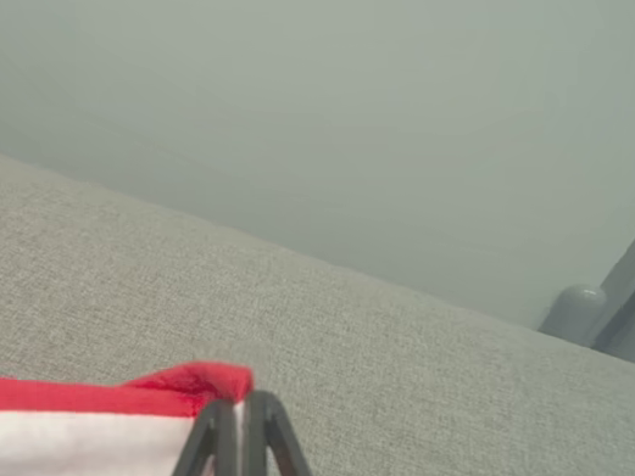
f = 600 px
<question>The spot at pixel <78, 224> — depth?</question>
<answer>Roughly 11.4 in from the viewpoint.</answer>
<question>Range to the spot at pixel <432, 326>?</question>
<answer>11.3 in.</answer>
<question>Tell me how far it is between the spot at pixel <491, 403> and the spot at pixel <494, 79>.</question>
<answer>That's roughly 9.5 in.</answer>
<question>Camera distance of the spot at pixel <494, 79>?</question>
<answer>Depth: 16.7 in.</answer>
